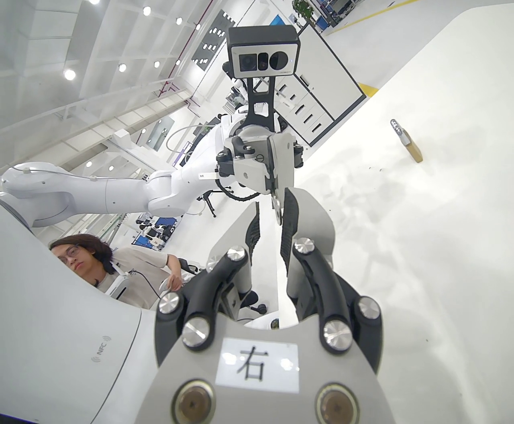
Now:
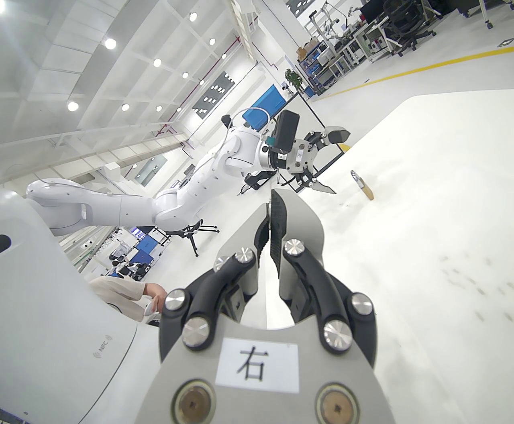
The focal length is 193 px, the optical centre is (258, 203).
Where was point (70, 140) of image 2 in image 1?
[75, 111]
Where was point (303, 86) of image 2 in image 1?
[315, 18]
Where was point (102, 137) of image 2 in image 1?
[105, 104]
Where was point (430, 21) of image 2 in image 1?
out of view
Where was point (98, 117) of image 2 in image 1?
[97, 82]
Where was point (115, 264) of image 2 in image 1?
[142, 228]
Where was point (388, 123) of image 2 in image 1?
[440, 48]
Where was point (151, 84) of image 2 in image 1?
[144, 37]
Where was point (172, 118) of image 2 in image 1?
[172, 73]
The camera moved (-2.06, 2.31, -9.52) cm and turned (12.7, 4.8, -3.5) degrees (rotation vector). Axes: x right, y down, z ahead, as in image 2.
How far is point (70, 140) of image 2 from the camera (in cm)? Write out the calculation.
In image 1: (75, 111)
Lens distortion: too large to triangulate
Depth ≈ 384.0 cm
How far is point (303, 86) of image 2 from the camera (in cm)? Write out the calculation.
In image 1: (315, 18)
Lens distortion: too large to triangulate
Depth ≈ 566.6 cm
